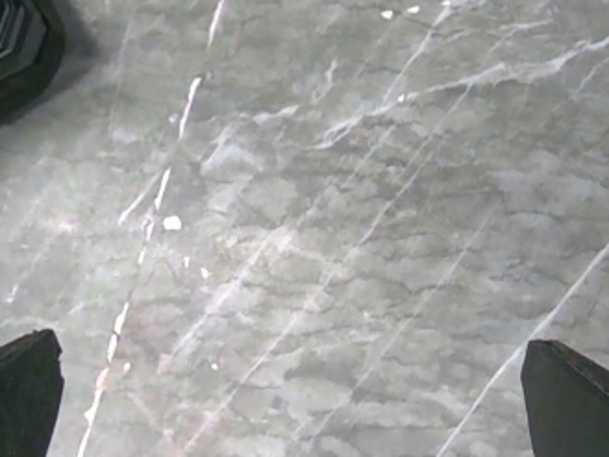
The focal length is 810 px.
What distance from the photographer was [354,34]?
13.00 inches

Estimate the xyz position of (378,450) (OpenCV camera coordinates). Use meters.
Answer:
(0.029, 0.086, 0.308)

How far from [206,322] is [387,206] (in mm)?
87

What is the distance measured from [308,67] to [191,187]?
0.07 metres

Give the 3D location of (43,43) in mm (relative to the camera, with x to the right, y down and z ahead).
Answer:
(-101, -71, 313)

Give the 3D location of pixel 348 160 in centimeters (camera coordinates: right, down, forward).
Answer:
(1.8, -2.7, 32.4)

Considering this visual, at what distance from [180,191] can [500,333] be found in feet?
0.46

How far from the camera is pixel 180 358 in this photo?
1.063 feet

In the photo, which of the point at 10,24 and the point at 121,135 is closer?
the point at 10,24

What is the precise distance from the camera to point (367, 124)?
0.32 m

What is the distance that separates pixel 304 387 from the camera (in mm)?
315

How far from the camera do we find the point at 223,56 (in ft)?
1.11

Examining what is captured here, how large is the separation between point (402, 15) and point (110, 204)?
143 mm

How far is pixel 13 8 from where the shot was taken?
29.9 cm

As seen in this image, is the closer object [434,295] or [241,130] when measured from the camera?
[434,295]

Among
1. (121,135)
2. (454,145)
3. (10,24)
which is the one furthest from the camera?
(121,135)

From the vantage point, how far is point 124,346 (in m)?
0.33

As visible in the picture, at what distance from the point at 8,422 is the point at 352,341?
20.1 centimetres

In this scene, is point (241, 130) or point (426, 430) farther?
point (241, 130)

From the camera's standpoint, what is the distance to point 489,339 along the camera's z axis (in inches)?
12.08

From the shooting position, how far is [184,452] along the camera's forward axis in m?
0.32

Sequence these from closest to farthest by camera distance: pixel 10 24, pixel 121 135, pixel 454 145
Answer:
pixel 10 24, pixel 454 145, pixel 121 135

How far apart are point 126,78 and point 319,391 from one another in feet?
0.50
